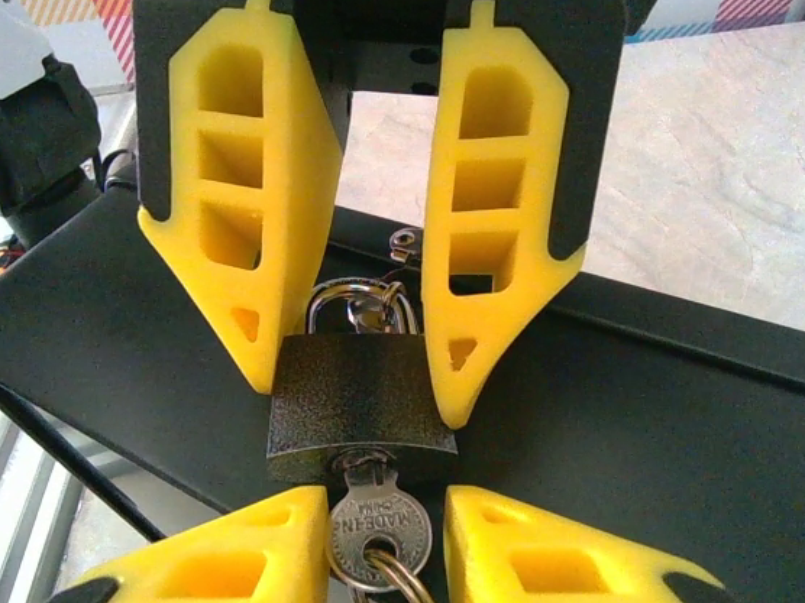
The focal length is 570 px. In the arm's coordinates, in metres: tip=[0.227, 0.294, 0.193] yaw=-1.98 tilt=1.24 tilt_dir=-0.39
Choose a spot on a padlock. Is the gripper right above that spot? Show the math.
Padlock: pixel (359, 396)
Going straight down, the gripper lands at: (387, 518)
Gap right in the image ≈ -0.004 m
Gap up in the image ≈ 0.017 m
Image right, in the arm's axes = (cos(yaw), sin(yaw)) = (cos(-1.98), sin(-1.98)) = (-0.398, -0.917)
Image up, in the arm's axes = (-sin(yaw), cos(yaw)) = (0.917, -0.398)
Move = gap right * image right + gap up * image up = -0.004 * (-0.398, -0.917) + 0.017 * (0.917, -0.398) = (0.017, -0.003) m
Target = tip + move = (0.227, 0.294) + (0.017, -0.003) = (0.244, 0.291) m
Length of the move = sqrt(0.017^2 + (-0.003)^2) = 0.017 m
Lined up (within 0.02 m)? 0.017 < 0.02, so yes
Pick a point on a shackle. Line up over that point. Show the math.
Shackle: pixel (353, 304)
Going straight down, the gripper lands at: (387, 518)
Gap right in the image ≈ -0.007 m
Gap up in the image ≈ 0.048 m
Image right, in the arm's axes = (cos(yaw), sin(yaw)) = (cos(-1.98), sin(-1.98)) = (-0.398, -0.917)
Image up, in the arm's axes = (-sin(yaw), cos(yaw)) = (0.917, -0.398)
Move = gap right * image right + gap up * image up = -0.007 * (-0.398, -0.917) + 0.048 * (0.917, -0.398) = (0.047, -0.013) m
Target = tip + move = (0.227, 0.294) + (0.047, -0.013) = (0.274, 0.281) m
Length of the move = sqrt(0.047^2 + (-0.013)^2) = 0.049 m
Lined up already (within 0.02 m)? 0.049 >= 0.02, so no
